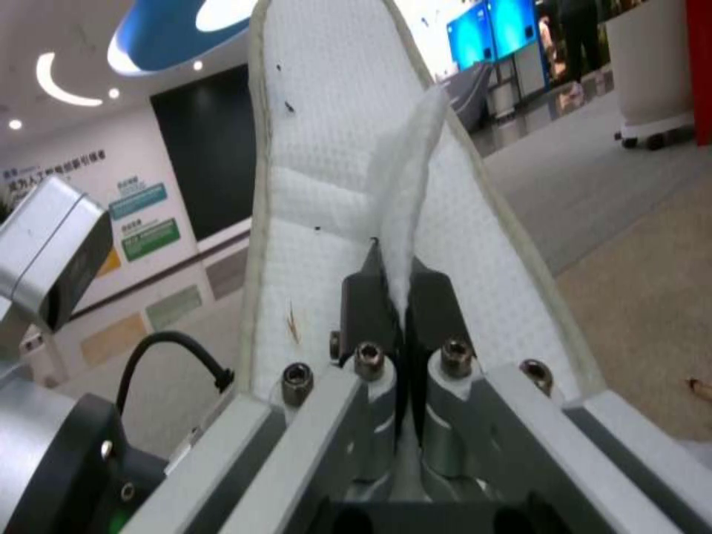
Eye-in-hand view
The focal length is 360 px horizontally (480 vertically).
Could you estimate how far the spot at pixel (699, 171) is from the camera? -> about 1081 millimeters
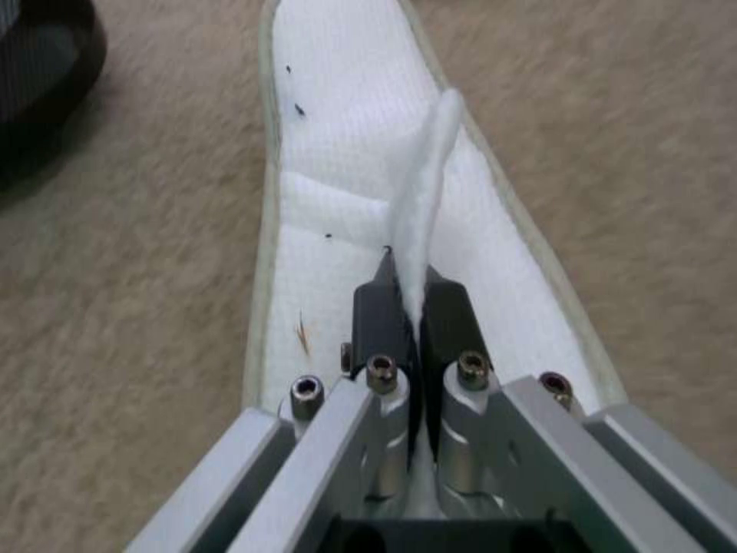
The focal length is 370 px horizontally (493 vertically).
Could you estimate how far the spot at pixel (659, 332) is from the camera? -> about 143 millimeters
